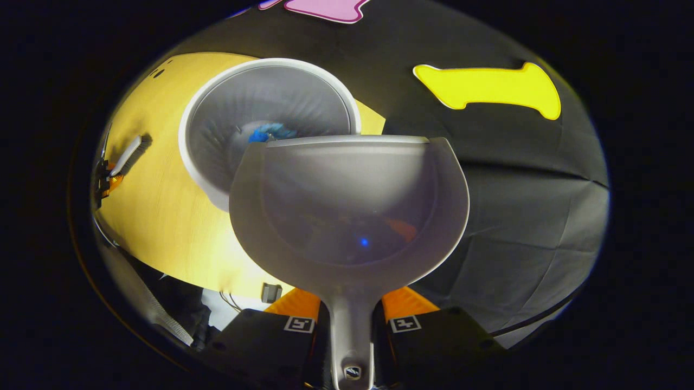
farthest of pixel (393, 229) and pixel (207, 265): pixel (207, 265)
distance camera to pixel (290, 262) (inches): 5.1
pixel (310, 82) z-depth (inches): 7.5
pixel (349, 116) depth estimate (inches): 8.6
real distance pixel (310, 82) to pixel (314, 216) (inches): 8.3
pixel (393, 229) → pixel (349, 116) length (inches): 7.1
